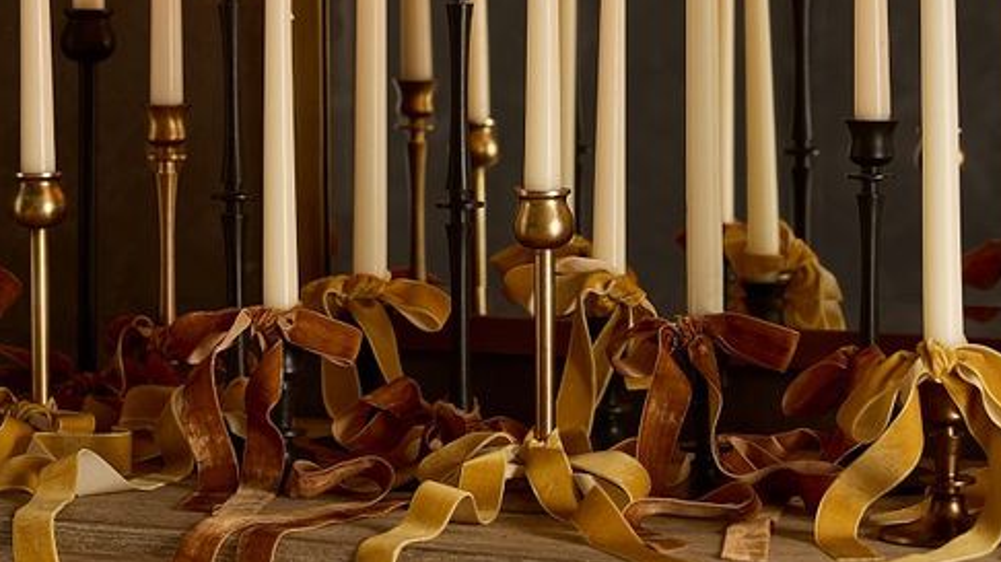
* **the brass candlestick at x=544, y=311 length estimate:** 13 cm.
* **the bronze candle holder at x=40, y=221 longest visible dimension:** 13 cm.
